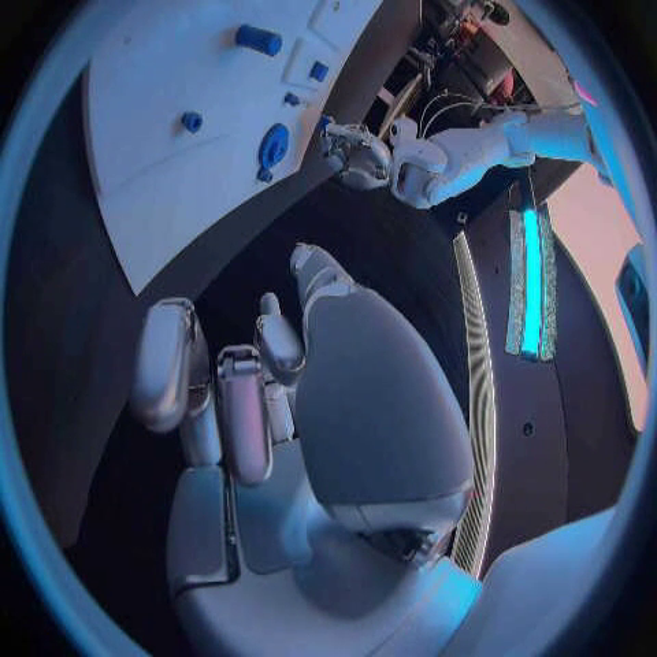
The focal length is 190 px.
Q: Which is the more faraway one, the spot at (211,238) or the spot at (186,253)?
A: The spot at (211,238)
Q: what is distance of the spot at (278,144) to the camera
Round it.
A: 22 cm
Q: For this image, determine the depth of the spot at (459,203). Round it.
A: 221 cm
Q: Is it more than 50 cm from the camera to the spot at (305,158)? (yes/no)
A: No
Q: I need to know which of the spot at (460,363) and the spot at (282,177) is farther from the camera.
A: The spot at (460,363)
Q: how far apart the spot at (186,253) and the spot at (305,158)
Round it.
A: 33 cm
